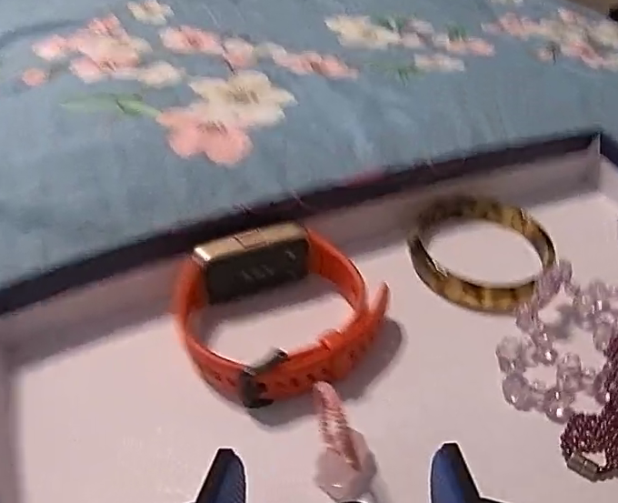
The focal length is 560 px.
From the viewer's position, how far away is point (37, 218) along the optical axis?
1.185 ft

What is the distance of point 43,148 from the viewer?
15.91 inches

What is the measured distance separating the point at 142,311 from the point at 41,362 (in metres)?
0.044

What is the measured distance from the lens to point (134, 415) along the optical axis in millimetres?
173

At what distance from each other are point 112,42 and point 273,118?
27.5 cm

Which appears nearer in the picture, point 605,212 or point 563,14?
point 605,212

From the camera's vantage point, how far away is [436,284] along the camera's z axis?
0.688 ft

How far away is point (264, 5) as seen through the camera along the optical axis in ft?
2.681

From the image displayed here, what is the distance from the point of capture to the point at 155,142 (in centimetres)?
40.9

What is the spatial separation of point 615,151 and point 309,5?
684 millimetres

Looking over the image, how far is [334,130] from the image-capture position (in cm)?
45.0

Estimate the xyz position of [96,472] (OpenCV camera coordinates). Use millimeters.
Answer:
(-68, 67, 157)

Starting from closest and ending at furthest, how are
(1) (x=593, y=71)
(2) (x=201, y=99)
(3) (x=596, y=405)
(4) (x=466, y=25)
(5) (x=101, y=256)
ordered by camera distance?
(3) (x=596, y=405) → (5) (x=101, y=256) → (2) (x=201, y=99) → (1) (x=593, y=71) → (4) (x=466, y=25)

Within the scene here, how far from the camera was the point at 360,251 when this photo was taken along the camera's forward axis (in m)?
0.227

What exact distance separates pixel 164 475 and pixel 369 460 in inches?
2.48

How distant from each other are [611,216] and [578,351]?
9.8cm

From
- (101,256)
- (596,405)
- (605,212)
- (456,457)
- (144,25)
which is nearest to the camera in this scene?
(456,457)

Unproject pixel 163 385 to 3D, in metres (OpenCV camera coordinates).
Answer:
(-0.050, 0.044, 0.182)

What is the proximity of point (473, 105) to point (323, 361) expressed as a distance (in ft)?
1.331

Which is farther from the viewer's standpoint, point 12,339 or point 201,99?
point 201,99

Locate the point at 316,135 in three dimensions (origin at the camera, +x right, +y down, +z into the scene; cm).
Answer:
(0.6, -9.3, 44.1)

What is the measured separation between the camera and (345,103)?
0.488 m

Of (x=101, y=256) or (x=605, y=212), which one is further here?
(x=605, y=212)
